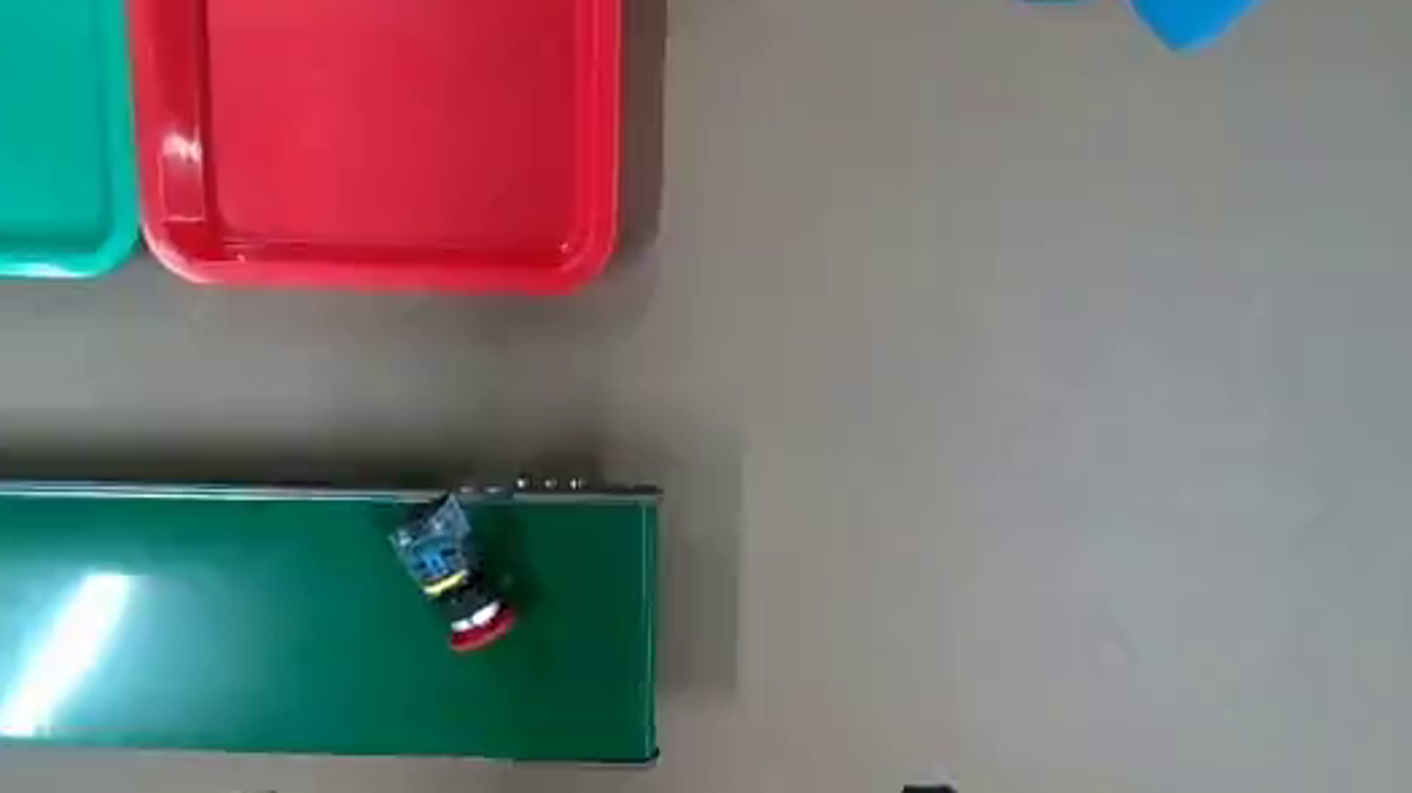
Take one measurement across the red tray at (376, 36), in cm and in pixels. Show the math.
True span ≈ 26.0 cm
Edges: (133, 36), (619, 36)
Apparent span = 619 - 133 = 486 px
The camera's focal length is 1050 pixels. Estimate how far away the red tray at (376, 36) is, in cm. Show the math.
Distance = focal length * true span / apparent span = 1050 * 26.0 / 486 = 56.2 cm
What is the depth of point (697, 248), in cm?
59.9
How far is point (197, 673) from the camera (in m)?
0.581
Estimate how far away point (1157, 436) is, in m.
0.616
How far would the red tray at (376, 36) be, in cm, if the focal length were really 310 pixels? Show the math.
Distance = focal length * true span / apparent span = 310 * 26.0 / 486 = 16.6 cm
